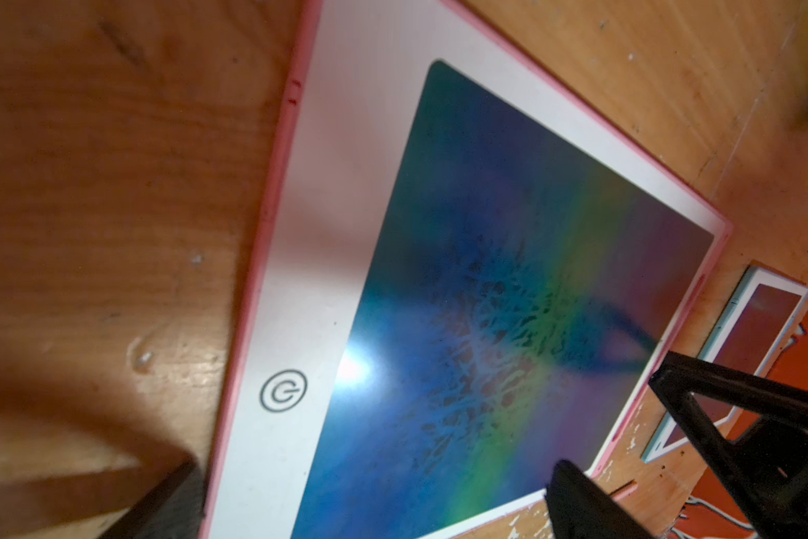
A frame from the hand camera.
Question: The pink tablet located at column 485, row 256: still ahead of the fingertips after they advance 10 cm in the direction they face? Yes or no?
Answer: no

Question: Lateral shift needed to align the end effector with the pink tablet located at column 485, row 256 (cm)?
Answer: right 3.7 cm

Question: Where does the pink tablet located at column 485, row 256 lie vertically with respect to the gripper's line of approach, according to the wrist camera (cm)?
Answer: up 4.3 cm

